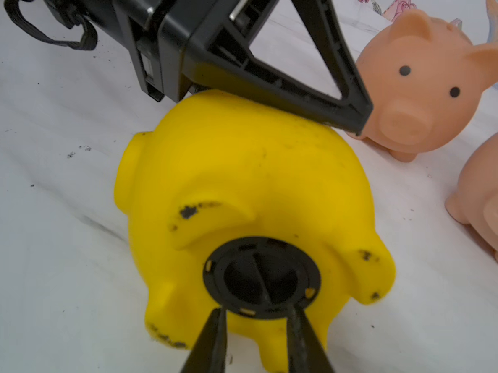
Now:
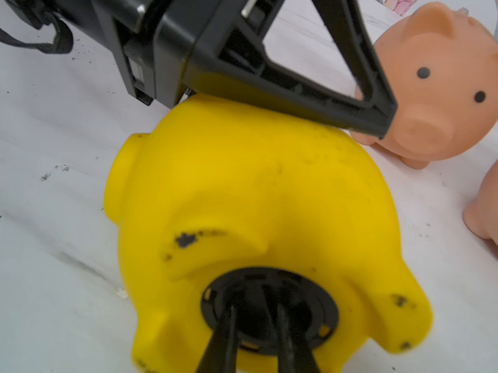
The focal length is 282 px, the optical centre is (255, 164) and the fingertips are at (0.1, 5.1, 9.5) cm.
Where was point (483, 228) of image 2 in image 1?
[462, 214]
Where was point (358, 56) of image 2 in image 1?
[336, 60]
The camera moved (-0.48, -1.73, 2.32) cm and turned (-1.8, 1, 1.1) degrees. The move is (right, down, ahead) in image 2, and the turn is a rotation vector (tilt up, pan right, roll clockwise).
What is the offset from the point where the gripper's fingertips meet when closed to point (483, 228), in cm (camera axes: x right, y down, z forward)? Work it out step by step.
In image 1: (462, 214)
Lens distortion: small
Without the rotation = (462, 214) rotated by (1.8, -1, -1.1) degrees = (454, 200)
Parallax in x = 454 - 483 = -29 px
Pixels from centre = 454 - 255 = 199 px
Depth = (focal length · move right - pixels from centre · move ahead) / parallax = (282 · (-0.48) - 199 · 2.32) / (-29) = (-135.36 - 461.68) / (-29) = -597.04 / (-29) = 20.6 cm
Right of the camera ≈ 16.8 cm
Down from the camera ≈ 4.4 cm
Offset = (right, down, depth) - fingertips = (16.8, 4.4, 20.6) - (0.1, 5.1, 9.5) = (16.7, -0.7, 11.1) cm
Between the fingers? no
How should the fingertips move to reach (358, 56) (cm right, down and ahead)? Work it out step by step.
In image 1: (336, 60)
Lens distortion: small
Without the rotation = (336, 60) rotated by (1.8, -1, -1.1) degrees = (330, 49)
Parallax in x = 330 - 358 = -28 px
Pixels from centre = 330 - 255 = 75 px
Depth = (focal length · move right - pixels from centre · move ahead) / parallax = (282 · (-0.48) - 75 · 2.32) / (-28) = (-135.36 - 174) / (-28) = -309.36 / (-28) = 11.0 cm
Right of the camera ≈ 4.0 cm
Down from the camera ≈ -4.0 cm
Offset = (right, down, depth) - fingertips = (4.0, -4.0, 11.0) - (0.1, 5.1, 9.5) = (3.9, -9.1, 1.5) cm
Between the fingers? no
